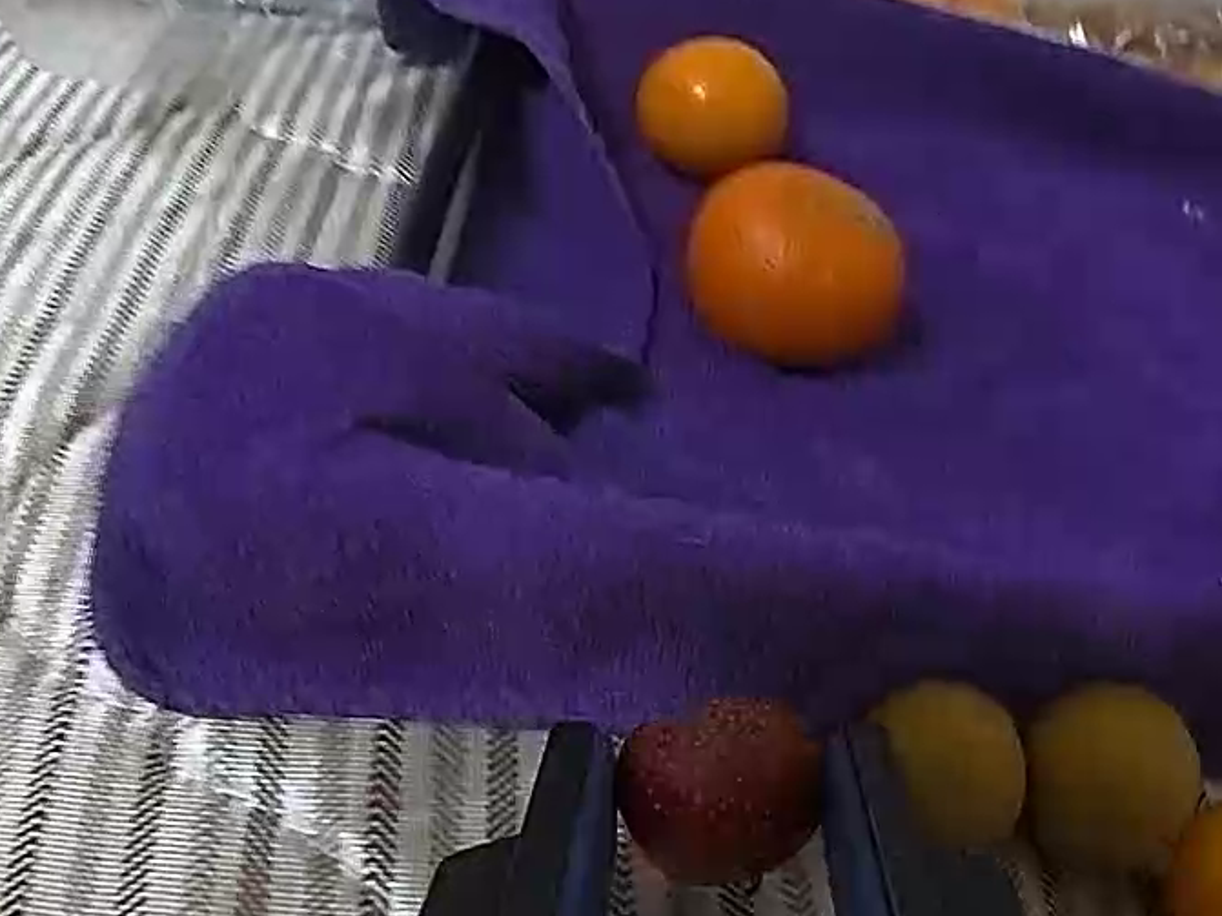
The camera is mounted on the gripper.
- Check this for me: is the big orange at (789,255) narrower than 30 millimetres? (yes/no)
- no
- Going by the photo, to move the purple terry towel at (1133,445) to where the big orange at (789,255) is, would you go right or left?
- left
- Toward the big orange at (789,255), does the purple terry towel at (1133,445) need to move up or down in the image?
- up
